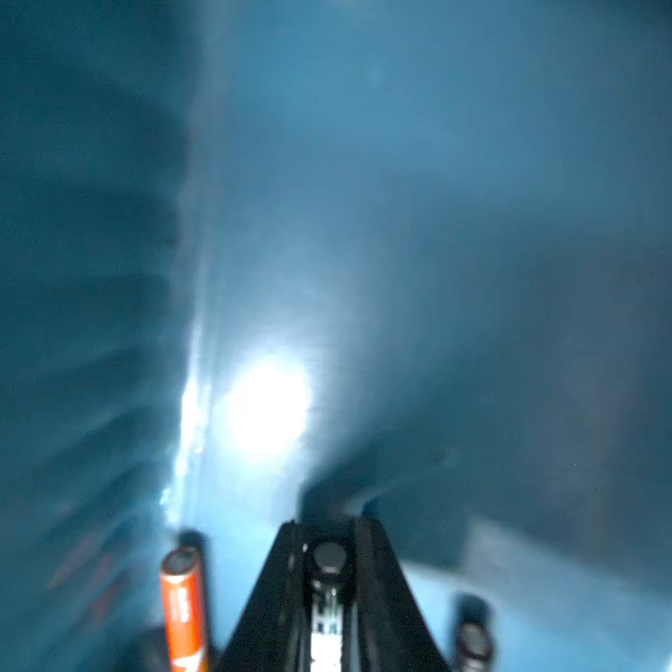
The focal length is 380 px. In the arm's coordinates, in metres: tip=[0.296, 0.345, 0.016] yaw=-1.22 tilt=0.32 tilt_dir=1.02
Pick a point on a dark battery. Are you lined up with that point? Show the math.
Dark battery: pixel (472, 643)
Spot straight below the gripper: (331, 548)
Error right in the picture ≈ 0.036 m
Error up in the picture ≈ -0.019 m
Picture right, in the arm's axes = (cos(yaw), sin(yaw)) = (cos(-1.22), sin(-1.22)) = (0.344, -0.939)
Picture up, in the arm's axes = (-sin(yaw), cos(yaw)) = (0.939, 0.344)
Move = error right × picture right + error up × picture up = 0.036 × (0.344, -0.939) + (-0.019) × (0.939, 0.344) = (-0.005, -0.040) m
Target = tip + move = (0.296, 0.345) + (-0.005, -0.040) = (0.291, 0.305) m
Length of the move = √((-0.005)² + (-0.040)²) = 0.040 m
Lined up (within 0.02 m)? 0.040 ≥ 0.02, so no
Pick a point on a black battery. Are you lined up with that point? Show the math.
Black battery: pixel (327, 561)
Spot straight below the gripper: (331, 548)
Error right in the picture ≈ 0.001 m
Error up in the picture ≈ 0.005 m, ignoring height (the point only appears below the landing spot because of the viewpoint)
Picture right, in the arm's axes = (cos(yaw), sin(yaw)) = (cos(-1.22), sin(-1.22)) = (0.344, -0.939)
Picture up, in the arm's axes = (-sin(yaw), cos(yaw)) = (0.939, 0.344)
Move = error right × picture right + error up × picture up = 0.001 × (0.344, -0.939) + 0.005 × (0.939, 0.344) = (0.005, 0.001) m
Target = tip + move = (0.296, 0.345) + (0.005, 0.001) = (0.301, 0.346) m
Length of the move = √(0.005² + 0.001²) = 0.005 m
Lined up (within 0.02 m)? 0.005 < 0.02, so yes
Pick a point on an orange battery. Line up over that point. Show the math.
Orange battery: pixel (183, 605)
Spot straight below the gripper: (331, 548)
Error right in the picture ≈ -0.036 m
Error up in the picture ≈ -0.014 m
Picture right, in the arm's axes = (cos(yaw), sin(yaw)) = (cos(-1.22), sin(-1.22)) = (0.344, -0.939)
Picture up, in the arm's axes = (-sin(yaw), cos(yaw)) = (0.939, 0.344)
Move = error right × picture right + error up × picture up = -0.036 × (0.344, -0.939) + (-0.014) × (0.939, 0.344) = (-0.026, 0.029) m
Target = tip + move = (0.296, 0.345) + (-0.026, 0.029) = (0.270, 0.374) m
Length of the move = √((-0.026)² + 0.029²) = 0.039 m
Lined up before the move (within 0.02 m)? 0.039 ≥ 0.02, so no
